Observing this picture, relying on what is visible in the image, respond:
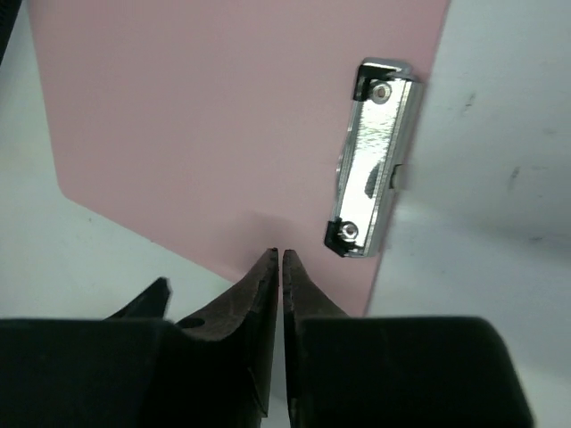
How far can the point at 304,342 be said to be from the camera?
0.03m

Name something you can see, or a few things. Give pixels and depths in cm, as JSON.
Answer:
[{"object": "clip", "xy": [375, 156], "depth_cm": 16.5}, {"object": "clipboard", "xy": [224, 108], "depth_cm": 20.6}]

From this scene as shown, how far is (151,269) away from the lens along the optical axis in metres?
0.31

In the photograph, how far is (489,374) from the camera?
0.101 feet

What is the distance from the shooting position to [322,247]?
0.20 metres

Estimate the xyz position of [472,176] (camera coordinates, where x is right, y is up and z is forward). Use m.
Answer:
(0.078, 0.016, 0.151)

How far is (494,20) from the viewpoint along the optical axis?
129mm

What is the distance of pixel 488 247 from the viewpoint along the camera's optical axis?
0.16 meters

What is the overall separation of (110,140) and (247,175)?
0.440ft

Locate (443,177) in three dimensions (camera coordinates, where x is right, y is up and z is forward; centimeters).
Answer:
(6.8, 1.5, 15.8)

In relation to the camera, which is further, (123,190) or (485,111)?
(123,190)

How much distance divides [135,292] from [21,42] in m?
0.24

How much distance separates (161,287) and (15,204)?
0.35 m

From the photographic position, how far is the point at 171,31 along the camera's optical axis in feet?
0.68

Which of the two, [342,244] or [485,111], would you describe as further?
[342,244]

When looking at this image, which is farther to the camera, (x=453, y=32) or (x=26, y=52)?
(x=26, y=52)

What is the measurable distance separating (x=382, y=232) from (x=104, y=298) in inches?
12.88

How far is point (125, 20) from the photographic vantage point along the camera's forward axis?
22.2cm
